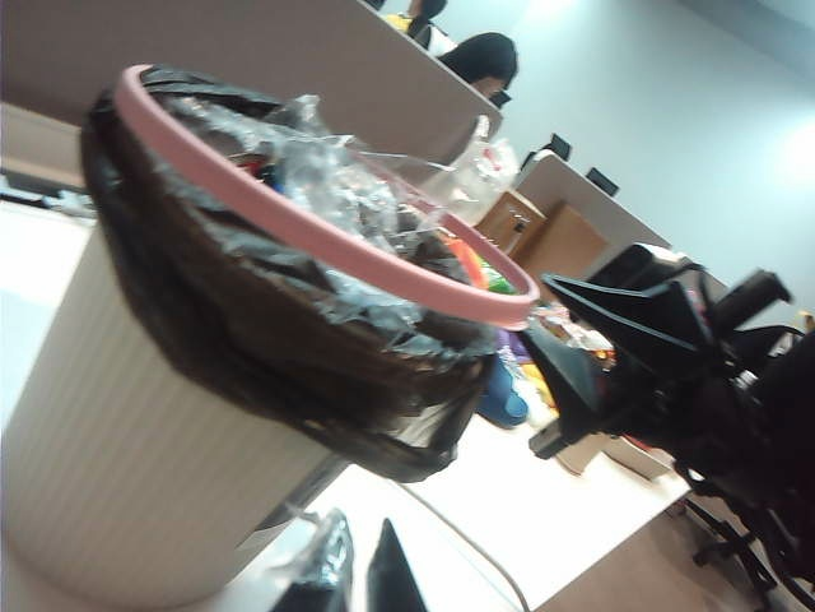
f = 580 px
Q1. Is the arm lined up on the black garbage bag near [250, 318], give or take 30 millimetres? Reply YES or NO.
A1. NO

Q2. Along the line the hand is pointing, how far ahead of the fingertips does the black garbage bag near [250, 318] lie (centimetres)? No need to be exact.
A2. About 14 centimetres

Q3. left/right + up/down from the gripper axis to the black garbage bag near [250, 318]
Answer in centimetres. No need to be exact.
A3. 6 centimetres left, 4 centimetres down

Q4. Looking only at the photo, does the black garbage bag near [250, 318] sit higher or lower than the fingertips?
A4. Higher

